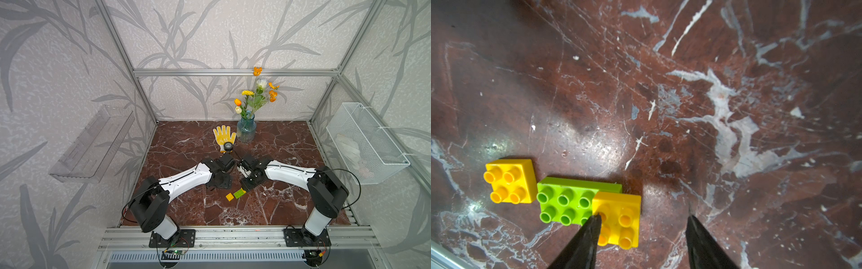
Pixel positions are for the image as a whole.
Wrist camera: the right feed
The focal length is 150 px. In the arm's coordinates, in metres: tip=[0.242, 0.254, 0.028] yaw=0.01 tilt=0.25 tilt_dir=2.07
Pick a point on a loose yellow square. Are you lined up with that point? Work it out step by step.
Loose yellow square: pixel (510, 181)
Going straight down, the gripper lands at: (646, 197)
Gap right in the image ≈ -0.100 m
Gap up in the image ≈ 0.013 m
Image right, in the arm's axes = (cos(yaw), sin(yaw)) = (cos(0.01), sin(0.01)) = (1.000, 0.010)
Image up, in the arm's axes = (-sin(yaw), cos(yaw)) = (-0.010, 1.000)
Move = gap right × image right + gap up × image up = -0.100 × (1.000, 0.010) + 0.013 × (-0.010, 1.000) = (-0.100, 0.012) m
New position = tip + move = (0.242, 0.254) + (-0.100, 0.012) = (0.142, 0.266) m
Distance to move = √((-0.100)² + 0.012²) = 0.101 m
Lined up (within 0.02 m)? 0.101 ≥ 0.02, so no
